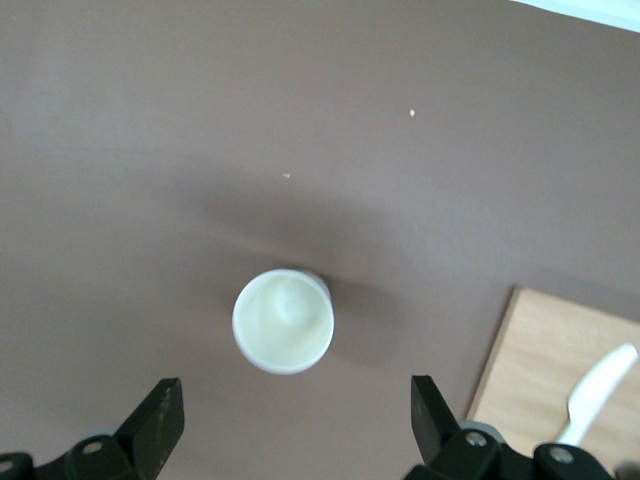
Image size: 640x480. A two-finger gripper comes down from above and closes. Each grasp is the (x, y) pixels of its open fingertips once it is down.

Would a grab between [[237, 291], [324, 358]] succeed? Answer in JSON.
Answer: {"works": true}

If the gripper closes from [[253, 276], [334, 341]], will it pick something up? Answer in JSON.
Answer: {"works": true}

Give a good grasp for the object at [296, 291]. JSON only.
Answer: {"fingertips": [[257, 273], [334, 339]]}

